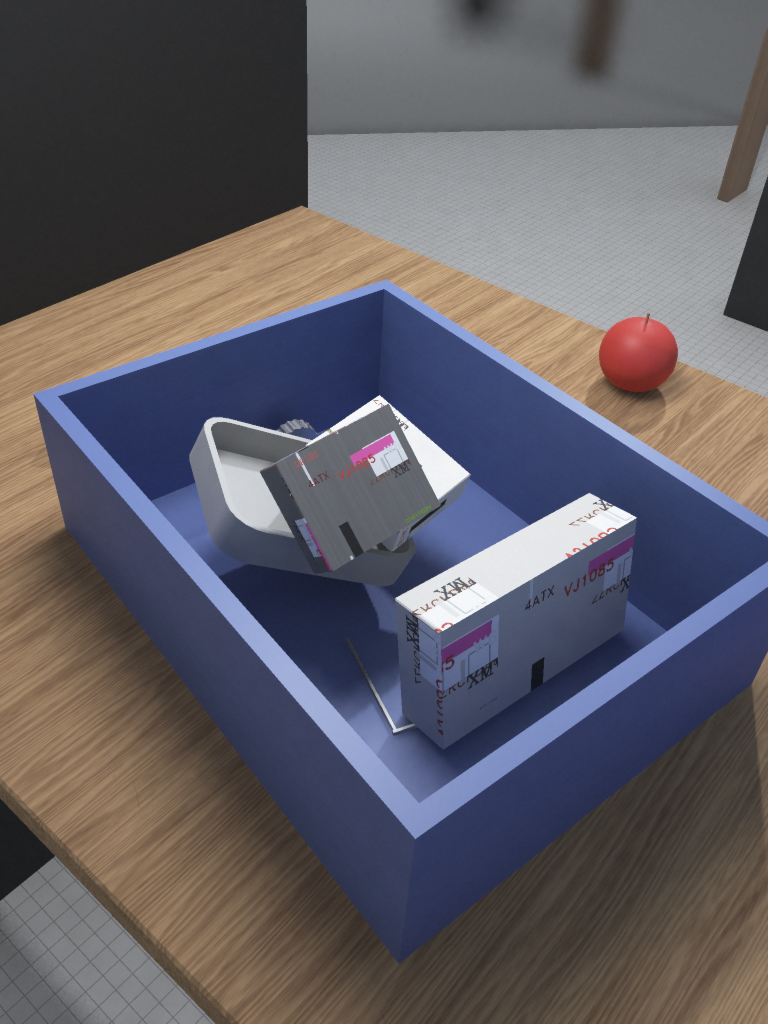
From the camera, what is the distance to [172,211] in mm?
1007

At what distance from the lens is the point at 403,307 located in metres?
0.738

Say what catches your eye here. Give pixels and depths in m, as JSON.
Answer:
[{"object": "hex key", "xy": [376, 694], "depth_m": 0.582}]

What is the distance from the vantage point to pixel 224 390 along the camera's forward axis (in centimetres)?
70.2

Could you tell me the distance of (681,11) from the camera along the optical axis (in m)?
3.755

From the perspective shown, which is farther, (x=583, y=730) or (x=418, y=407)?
(x=418, y=407)

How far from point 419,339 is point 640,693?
36.7cm

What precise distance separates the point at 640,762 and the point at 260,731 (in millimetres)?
224

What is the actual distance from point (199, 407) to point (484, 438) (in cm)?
22.0

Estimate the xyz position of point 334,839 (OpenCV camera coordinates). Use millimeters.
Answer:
(-25, 166, 469)

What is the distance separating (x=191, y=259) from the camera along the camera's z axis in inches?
40.72

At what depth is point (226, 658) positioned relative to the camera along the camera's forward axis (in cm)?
49.8

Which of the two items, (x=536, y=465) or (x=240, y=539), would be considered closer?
(x=240, y=539)

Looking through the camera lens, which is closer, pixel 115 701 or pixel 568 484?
pixel 115 701

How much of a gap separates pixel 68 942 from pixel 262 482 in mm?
979

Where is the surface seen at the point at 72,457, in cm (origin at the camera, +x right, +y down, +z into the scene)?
(-20.1, -3.5, 59.6)

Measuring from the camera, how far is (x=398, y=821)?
1.287 feet

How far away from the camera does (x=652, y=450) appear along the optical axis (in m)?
0.599
